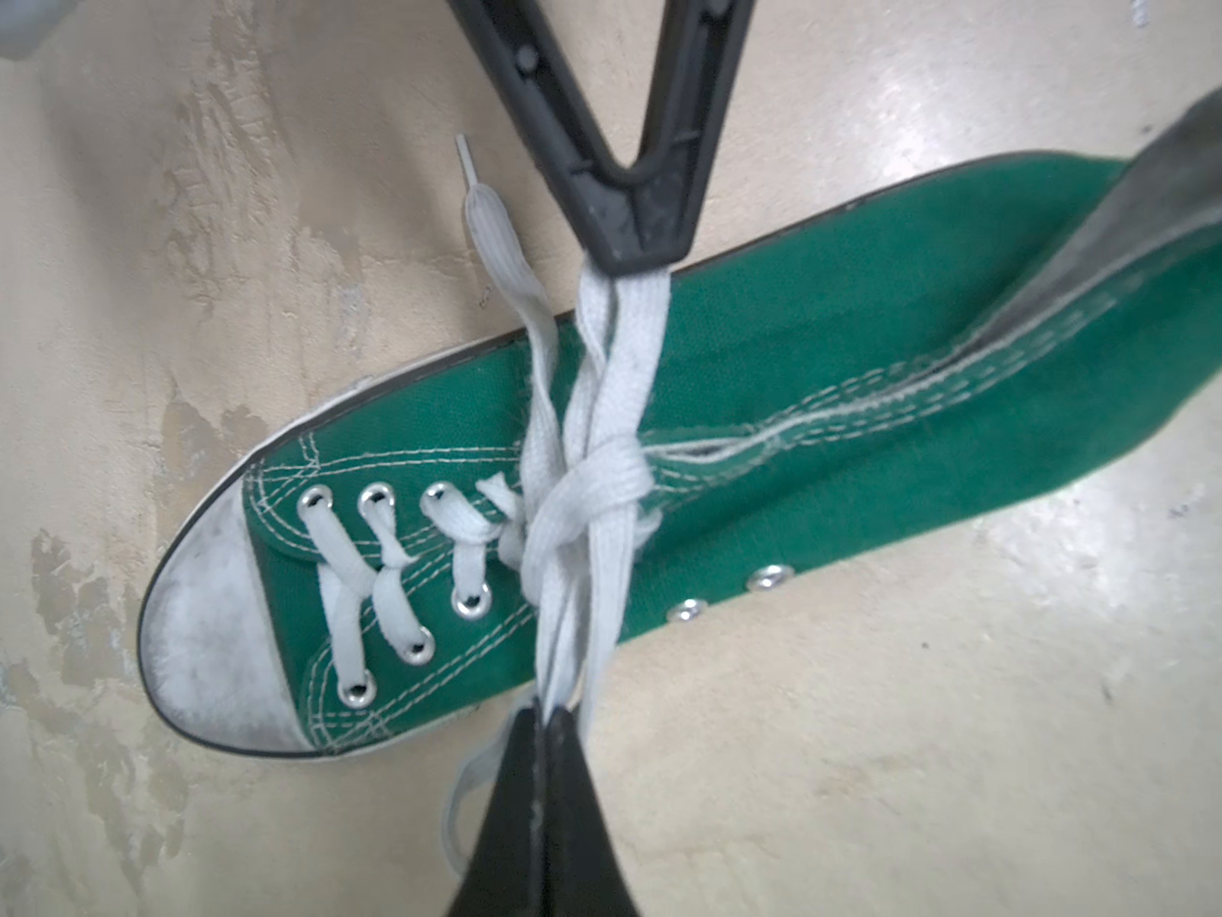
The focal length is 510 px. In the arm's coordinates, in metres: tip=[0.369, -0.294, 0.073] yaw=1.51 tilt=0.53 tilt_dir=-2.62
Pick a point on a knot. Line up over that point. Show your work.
Knot: at (605, 476)
Going straight down, the gripper lands at: (603, 624)
Gap right in the image ≈ 0.011 m
Gap up in the image ≈ 0.046 m
Image right, in the arm's axes = (cos(yaw), sin(yaw)) = (cos(1.51), sin(1.51)) = (0.061, 0.998)
Image up, in the arm's axes = (-sin(yaw), cos(yaw)) = (-0.998, 0.061)
Move = gap right × image right + gap up × image up = 0.011 × (0.061, 0.998) + 0.046 × (-0.998, 0.061) = (-0.045, 0.014) m
New position = tip + move = (0.369, -0.294) + (-0.045, 0.014) = (0.324, -0.280) m
Length of the move = √((-0.045)² + 0.014²) = 0.047 m
Lined up before the move (within 0.02 m)? 0.047 ≥ 0.02, so no
